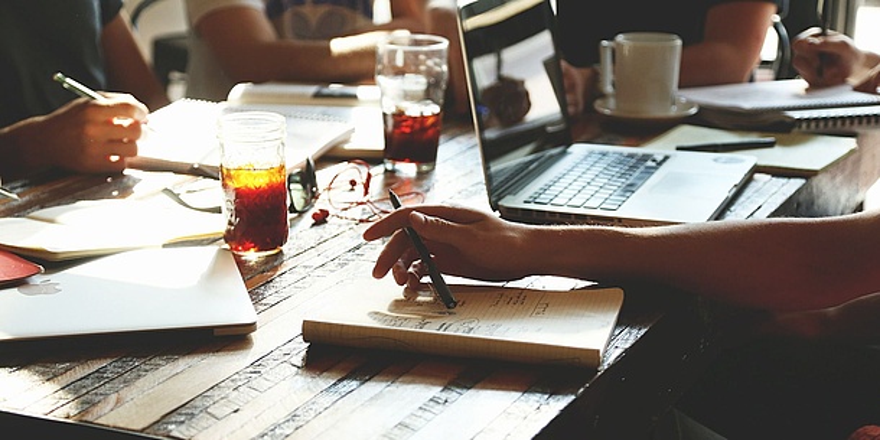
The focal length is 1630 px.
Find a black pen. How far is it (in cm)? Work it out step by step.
Location: (427, 260)
Edges: (390, 189), (453, 308)
Size in pixels = sqrt((453 - 390)**2 + (308 - 189)**2) = 135 px
Physical size ~ 9.7 cm
Depth = focal length * physical size / size in pixels = 1630 * 9.7 / 135 = 117.1 cm
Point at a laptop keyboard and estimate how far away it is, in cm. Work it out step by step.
Location: (599, 181)
Edges: (525, 201), (667, 157)
Size in pixels = sqrt((667 - 525)**2 + (201 - 157)**2) = 149 px
Physical size ~ 13.4 cm
Depth = focal length * physical size / size in pixels = 1630 * 13.4 / 149 = 146.6 cm
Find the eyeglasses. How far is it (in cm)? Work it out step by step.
Location: (295, 192)
Edges: (162, 192), (316, 186)
Size in pixels = sqrt((316 - 162)**2 + (192 - 186)**2) = 154 px
Physical size ~ 13.5 cm
Depth = focal length * physical size / size in pixels = 1630 * 13.5 / 154 = 142.9 cm
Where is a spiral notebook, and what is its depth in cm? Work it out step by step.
Location: (201, 144)
Edges: (140, 142), (354, 127)
Size in pixels = sqrt((354 - 140)**2 + (142 - 127)**2) = 215 px
Physical size ~ 20.9 cm
Depth = focal length * physical size / size in pixels = 1630 * 20.9 / 215 = 158.5 cm
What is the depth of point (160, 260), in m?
1.257
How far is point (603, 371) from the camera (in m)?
1.103
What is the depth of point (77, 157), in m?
1.521
